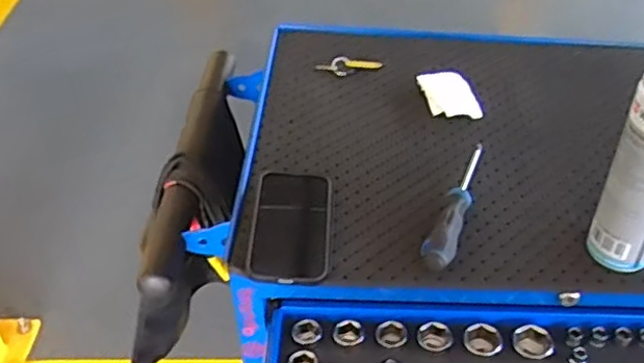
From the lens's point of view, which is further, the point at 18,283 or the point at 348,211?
the point at 18,283

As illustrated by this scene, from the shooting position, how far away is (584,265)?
658 mm

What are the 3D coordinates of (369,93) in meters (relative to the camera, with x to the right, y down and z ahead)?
(0.065, -0.112, 0.896)

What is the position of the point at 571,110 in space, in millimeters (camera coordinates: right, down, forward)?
(321, -91, 862)

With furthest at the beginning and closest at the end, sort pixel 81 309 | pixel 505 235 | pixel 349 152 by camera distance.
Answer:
1. pixel 81 309
2. pixel 349 152
3. pixel 505 235

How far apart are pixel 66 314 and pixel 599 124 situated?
152.0 centimetres

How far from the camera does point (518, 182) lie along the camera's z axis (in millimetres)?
760

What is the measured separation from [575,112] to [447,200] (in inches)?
10.09

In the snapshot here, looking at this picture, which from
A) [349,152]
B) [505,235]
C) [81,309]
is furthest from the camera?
[81,309]

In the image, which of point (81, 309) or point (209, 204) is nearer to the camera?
point (209, 204)

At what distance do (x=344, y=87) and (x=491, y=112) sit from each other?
0.191m

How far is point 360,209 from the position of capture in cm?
72.5

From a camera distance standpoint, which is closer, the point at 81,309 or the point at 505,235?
the point at 505,235

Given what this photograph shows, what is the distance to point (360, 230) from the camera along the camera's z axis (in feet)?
2.299

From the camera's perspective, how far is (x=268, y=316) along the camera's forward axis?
2.351 ft

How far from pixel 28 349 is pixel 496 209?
1.452 meters

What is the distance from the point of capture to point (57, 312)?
6.216 ft

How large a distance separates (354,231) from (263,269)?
11.5 cm

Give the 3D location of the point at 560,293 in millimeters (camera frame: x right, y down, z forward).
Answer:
(236, 110, 650)

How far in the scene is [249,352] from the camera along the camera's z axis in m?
0.736

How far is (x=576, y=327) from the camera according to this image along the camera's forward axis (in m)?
0.689

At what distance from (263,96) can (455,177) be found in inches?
11.07

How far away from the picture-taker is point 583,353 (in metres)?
0.669
